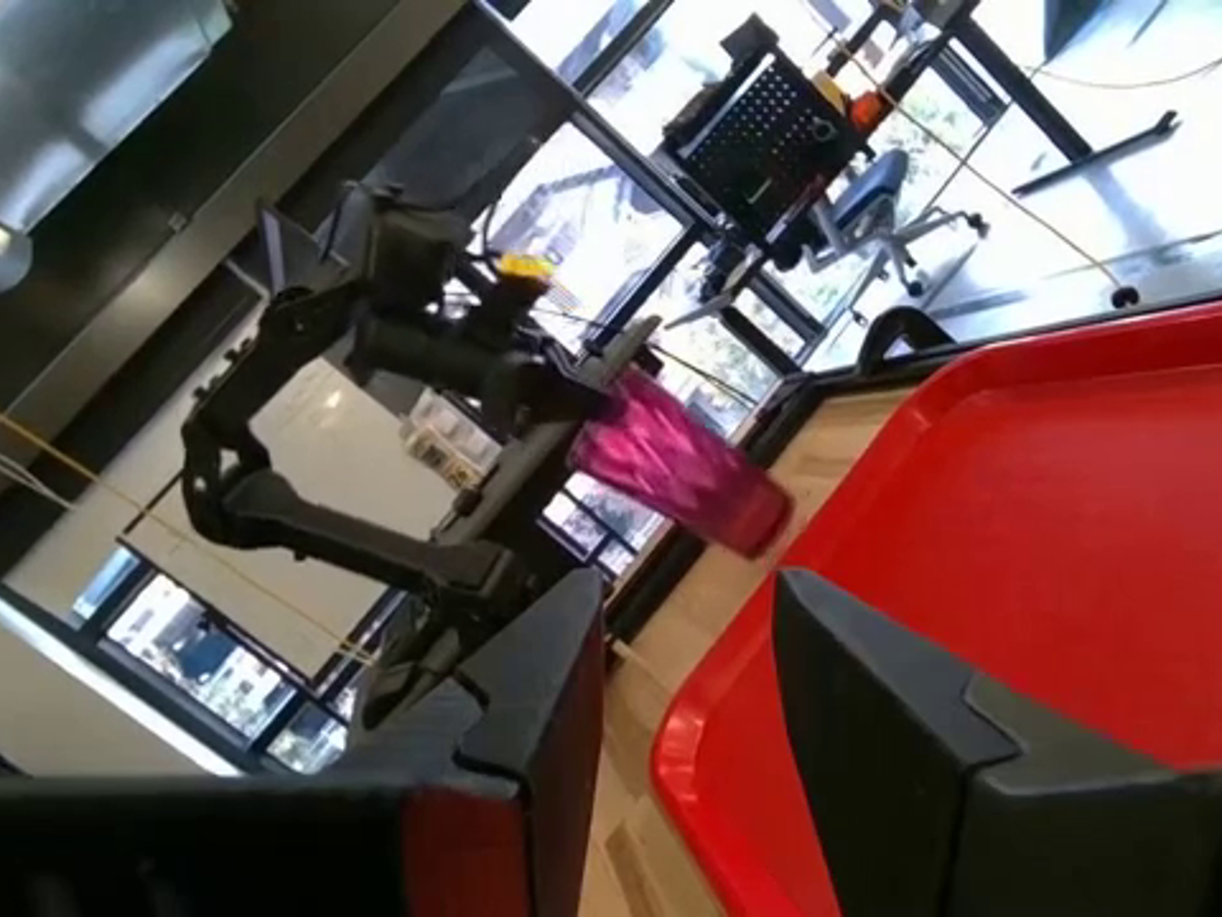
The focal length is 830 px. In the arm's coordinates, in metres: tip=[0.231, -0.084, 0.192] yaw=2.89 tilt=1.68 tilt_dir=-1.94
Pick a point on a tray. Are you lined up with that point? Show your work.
Tray: pixel (1121, 510)
Going straight down, the gripper lands: below the image
Gap right in the image ≈ 0.107 m
Gap up in the image ≈ 0.258 m
Image right, in the arm's axes = (cos(yaw), sin(yaw)) = (cos(2.89), sin(2.89)) = (-0.969, 0.249)
Image up, in the arm's axes = (-sin(yaw), cos(yaw)) = (-0.249, -0.969)
Move = gap right · image right + gap up · image up = 0.107 · (-0.969, 0.249) + 0.258 · (-0.249, -0.969) = (-0.168, -0.223) m
Goal = tip + move = (0.231, -0.084) + (-0.168, -0.223) = (0.063, -0.307) m
Distance to move = √((-0.168)² + (-0.223)²) = 0.279 m
Lined up (within 0.02 m)? 0.279 ≥ 0.02, so no
